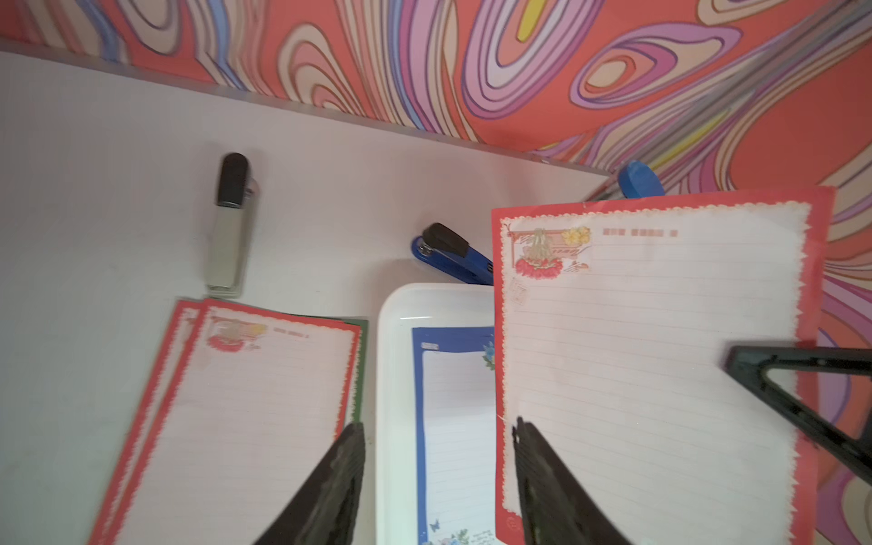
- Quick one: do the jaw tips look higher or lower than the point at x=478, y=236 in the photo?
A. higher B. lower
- B
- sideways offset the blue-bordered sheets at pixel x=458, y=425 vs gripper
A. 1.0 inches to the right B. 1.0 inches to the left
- A
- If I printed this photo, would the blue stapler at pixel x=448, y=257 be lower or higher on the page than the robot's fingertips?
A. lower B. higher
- B
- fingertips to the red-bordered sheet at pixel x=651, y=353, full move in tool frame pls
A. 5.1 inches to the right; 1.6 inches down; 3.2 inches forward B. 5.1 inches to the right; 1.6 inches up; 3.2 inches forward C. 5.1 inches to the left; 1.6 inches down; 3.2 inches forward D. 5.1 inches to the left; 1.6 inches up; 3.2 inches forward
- A
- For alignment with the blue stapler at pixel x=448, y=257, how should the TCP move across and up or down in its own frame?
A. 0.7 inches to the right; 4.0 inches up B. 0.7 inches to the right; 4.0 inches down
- B
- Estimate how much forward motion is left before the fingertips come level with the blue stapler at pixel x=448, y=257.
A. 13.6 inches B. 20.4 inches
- A
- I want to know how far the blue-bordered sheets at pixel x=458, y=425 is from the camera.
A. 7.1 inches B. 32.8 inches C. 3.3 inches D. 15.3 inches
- D
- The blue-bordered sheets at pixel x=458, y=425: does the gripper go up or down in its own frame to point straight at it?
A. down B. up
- A
